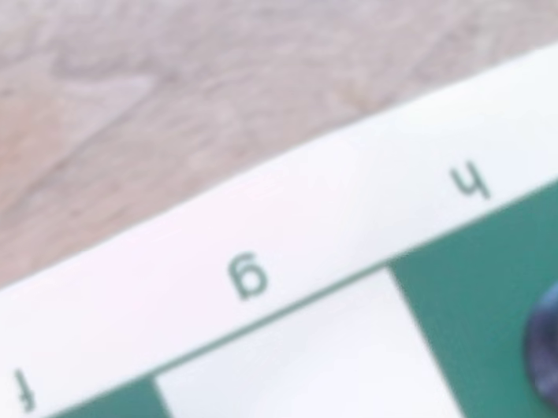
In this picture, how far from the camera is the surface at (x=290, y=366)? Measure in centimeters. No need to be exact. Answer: Roughly 14cm from the viewpoint.
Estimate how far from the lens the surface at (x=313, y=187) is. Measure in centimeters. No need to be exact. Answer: I'd say 15cm.
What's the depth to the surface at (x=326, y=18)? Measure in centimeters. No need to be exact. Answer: Close to 16cm.
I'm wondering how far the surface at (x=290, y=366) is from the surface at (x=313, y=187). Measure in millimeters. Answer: Roughly 28mm.
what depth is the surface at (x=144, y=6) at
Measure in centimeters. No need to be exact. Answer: 16cm.
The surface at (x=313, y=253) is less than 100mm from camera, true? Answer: Nope
